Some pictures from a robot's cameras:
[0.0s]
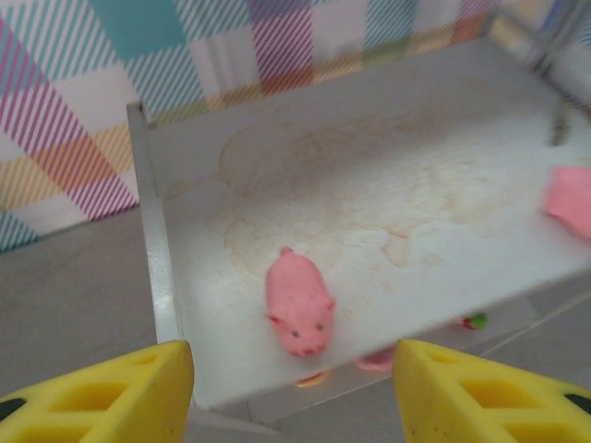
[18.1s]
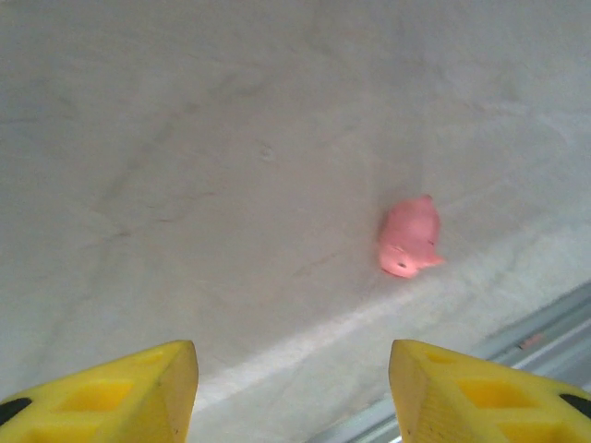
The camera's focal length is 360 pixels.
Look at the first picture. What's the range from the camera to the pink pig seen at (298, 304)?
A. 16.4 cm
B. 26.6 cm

A

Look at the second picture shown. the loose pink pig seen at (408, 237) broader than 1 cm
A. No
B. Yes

B

